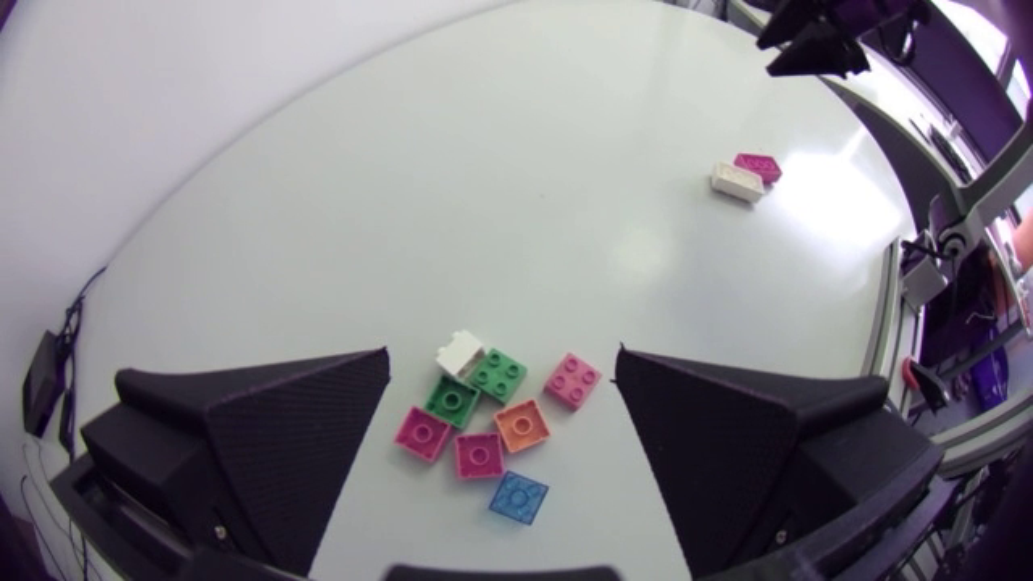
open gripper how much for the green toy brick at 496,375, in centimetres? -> 3.3 centimeters
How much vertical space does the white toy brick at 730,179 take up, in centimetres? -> 2.1 centimeters
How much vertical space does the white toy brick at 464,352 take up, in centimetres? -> 3.1 centimeters
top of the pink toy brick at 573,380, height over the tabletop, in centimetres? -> 2.2 centimeters
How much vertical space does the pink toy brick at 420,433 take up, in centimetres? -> 2.1 centimeters
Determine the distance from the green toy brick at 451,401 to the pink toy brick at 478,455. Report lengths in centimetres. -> 4.6 centimeters
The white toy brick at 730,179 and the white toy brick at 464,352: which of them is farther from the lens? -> The white toy brick at 730,179
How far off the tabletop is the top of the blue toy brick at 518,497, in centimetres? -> 2.2 centimeters
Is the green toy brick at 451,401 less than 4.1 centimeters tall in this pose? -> Yes
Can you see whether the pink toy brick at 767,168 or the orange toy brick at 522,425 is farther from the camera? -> The pink toy brick
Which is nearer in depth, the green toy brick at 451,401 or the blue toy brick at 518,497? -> The blue toy brick
